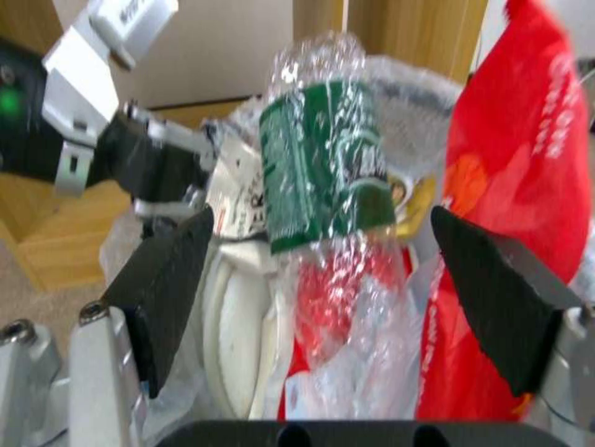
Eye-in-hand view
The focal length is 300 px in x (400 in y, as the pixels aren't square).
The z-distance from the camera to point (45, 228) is 21 inches.
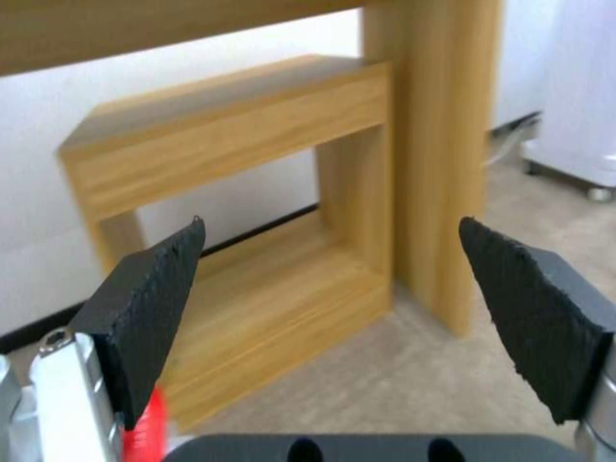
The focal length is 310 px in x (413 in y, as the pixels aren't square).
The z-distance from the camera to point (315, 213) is 44 inches.
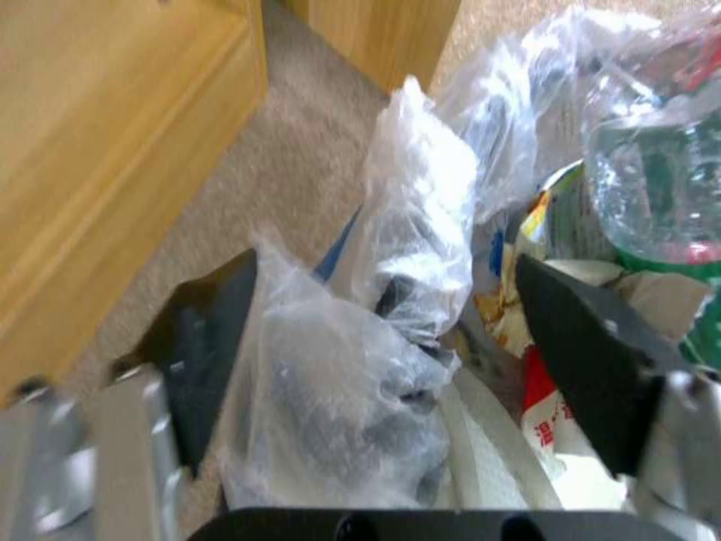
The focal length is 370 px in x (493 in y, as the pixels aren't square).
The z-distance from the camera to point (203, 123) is 14 inches.
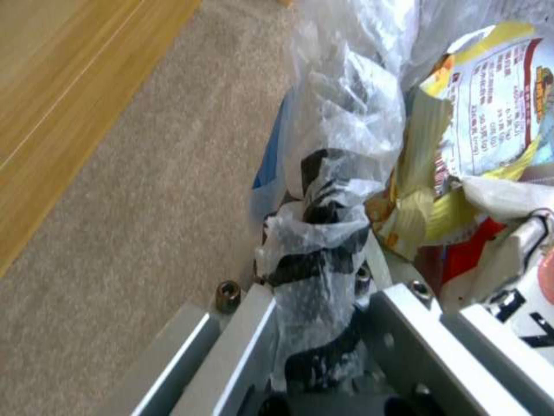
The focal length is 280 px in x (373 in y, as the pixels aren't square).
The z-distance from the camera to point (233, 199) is 17 inches.
